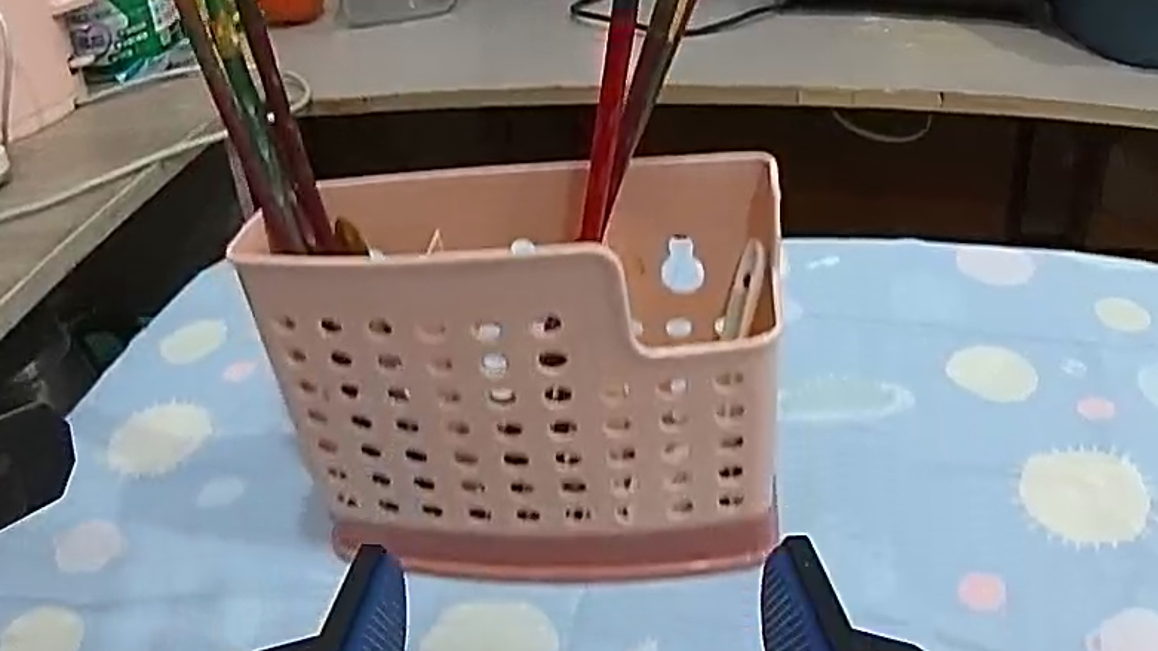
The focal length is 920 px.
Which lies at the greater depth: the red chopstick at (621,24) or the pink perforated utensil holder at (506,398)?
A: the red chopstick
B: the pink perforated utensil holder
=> B
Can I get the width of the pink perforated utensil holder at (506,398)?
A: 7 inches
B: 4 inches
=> A
